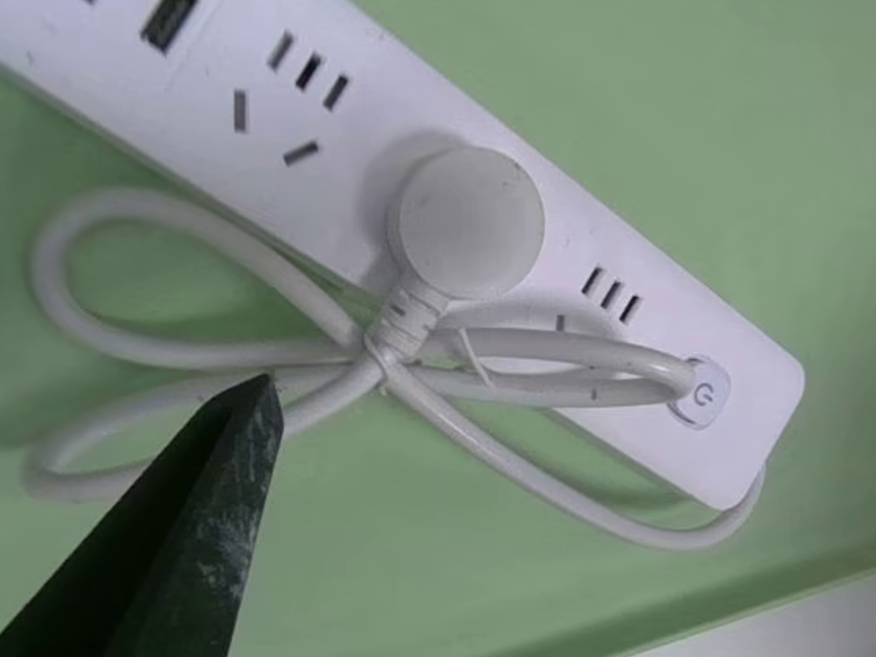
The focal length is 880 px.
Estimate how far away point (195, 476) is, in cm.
9.8
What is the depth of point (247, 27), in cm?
16.8
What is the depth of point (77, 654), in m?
0.077
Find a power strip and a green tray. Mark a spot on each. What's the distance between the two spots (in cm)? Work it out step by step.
Power strip: at (189, 39), depth ≈ 16.5 cm
Green tray: at (731, 73), depth ≈ 25.0 cm
Offset across the image ≈ 12.5 cm
Depth offset = 25.0 − 16.5 = 8.5 cm
Straight-line distance = √(offset across the image² + depth offset²) = √(12.5² + 8.5²) = 15.1 cm
